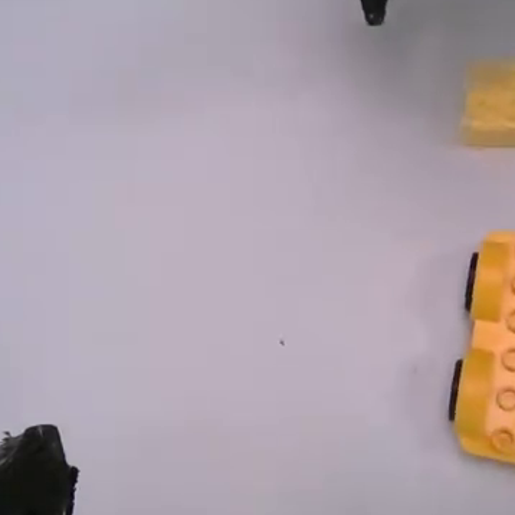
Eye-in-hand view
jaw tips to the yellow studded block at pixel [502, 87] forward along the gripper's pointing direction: 21.0 cm
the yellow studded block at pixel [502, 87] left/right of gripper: Right
